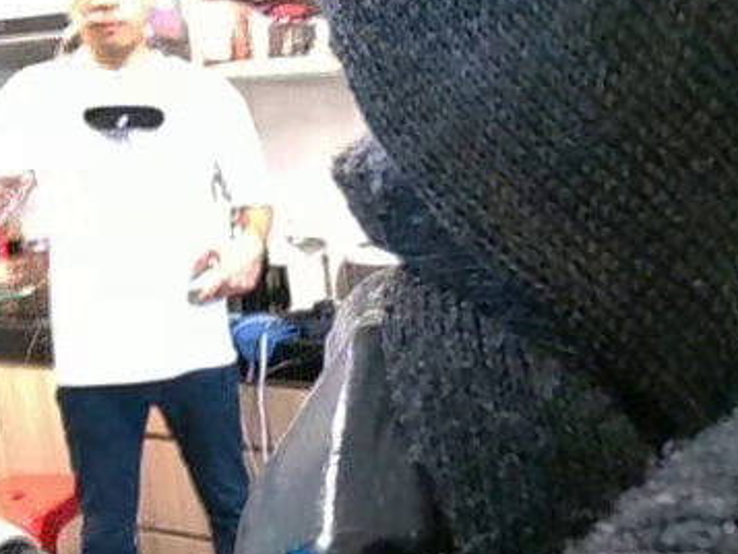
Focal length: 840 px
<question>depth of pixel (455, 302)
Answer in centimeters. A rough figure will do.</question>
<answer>6 cm</answer>
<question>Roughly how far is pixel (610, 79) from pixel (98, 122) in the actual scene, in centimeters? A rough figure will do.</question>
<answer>137 cm</answer>
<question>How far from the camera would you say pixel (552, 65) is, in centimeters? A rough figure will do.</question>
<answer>6 cm</answer>
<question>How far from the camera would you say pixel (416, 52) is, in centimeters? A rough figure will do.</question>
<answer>6 cm</answer>
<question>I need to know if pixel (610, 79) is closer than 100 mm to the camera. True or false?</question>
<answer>True</answer>
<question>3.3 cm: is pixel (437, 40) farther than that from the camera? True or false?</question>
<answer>True</answer>
